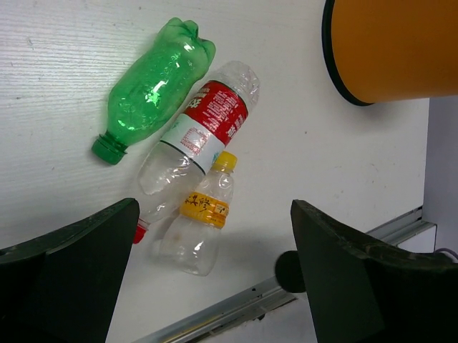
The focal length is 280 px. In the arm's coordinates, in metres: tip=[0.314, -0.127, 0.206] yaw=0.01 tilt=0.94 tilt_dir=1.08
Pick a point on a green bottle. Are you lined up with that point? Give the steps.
Green bottle: pixel (153, 88)
Going straight down, the gripper lands at: (123, 174)
Offset right in the picture ≈ 0.019 m
Offset up in the picture ≈ 0.086 m
Picture right, in the arm's axes = (cos(yaw), sin(yaw)) = (cos(0.01), sin(0.01)) = (1.000, 0.010)
Picture up, in the arm's axes = (-sin(yaw), cos(yaw)) = (-0.010, 1.000)
Move = offset right × picture right + offset up × picture up = 0.019 × (1.000, 0.010) + 0.086 × (-0.010, 1.000) = (0.018, 0.086) m
Target = tip + move = (0.314, -0.127) + (0.018, 0.086) = (0.332, -0.041) m
Length of the move = √(0.018² + 0.086²) = 0.088 m
Lined up (within 0.02 m)? 0.088 ≥ 0.02, so no
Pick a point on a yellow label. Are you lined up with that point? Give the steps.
Yellow label: pixel (201, 207)
Going straight down, the gripper lands at: (123, 174)
Offset right in the picture ≈ 0.075 m
Offset up in the picture ≈ -0.038 m
Picture right, in the arm's axes = (cos(yaw), sin(yaw)) = (cos(0.01), sin(0.01)) = (1.000, 0.010)
Picture up, in the arm's axes = (-sin(yaw), cos(yaw)) = (-0.010, 1.000)
Move = offset right × picture right + offset up × picture up = 0.075 × (1.000, 0.010) + (-0.038) × (-0.010, 1.000) = (0.075, -0.037) m
Target = tip + move = (0.314, -0.127) + (0.075, -0.037) = (0.389, -0.164) m
Length of the move = √(0.075² + (-0.037)²) = 0.084 m
Lined up (within 0.02 m)? 0.084 ≥ 0.02, so no
